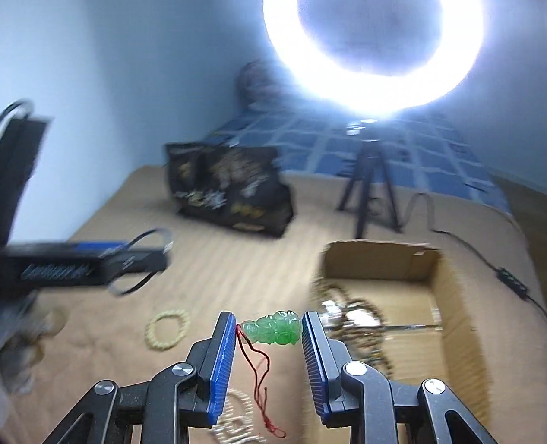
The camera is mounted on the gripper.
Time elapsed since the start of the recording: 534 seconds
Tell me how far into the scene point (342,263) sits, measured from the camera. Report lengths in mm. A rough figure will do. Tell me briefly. Point (342,263) sits 324 mm from the camera.
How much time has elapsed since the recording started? 534 seconds have elapsed since the recording started.
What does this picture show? A gripper with blue fingertips is at a small green ornament with a red cord, above a brown surface with beaded jewellery, an open cardboard box, a dark bag and a bright ring light.
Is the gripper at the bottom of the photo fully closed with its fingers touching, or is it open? The gripper is open, with a gap between its fingers.
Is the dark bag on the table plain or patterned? Patterned
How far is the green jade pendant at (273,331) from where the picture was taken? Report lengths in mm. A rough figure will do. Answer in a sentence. The green jade pendant at (273,331) sits 111 mm from the camera.
